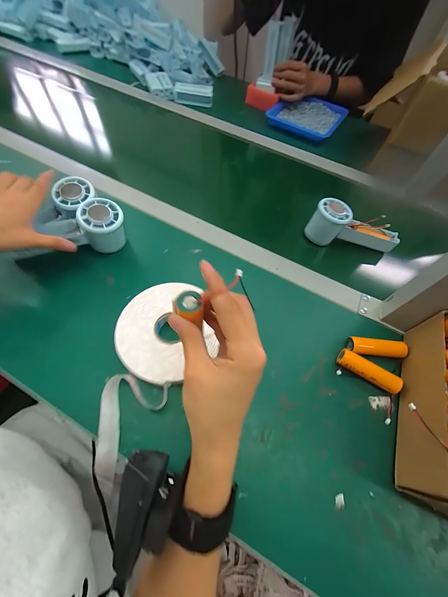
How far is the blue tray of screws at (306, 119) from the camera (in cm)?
65.1
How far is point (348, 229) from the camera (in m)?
0.381
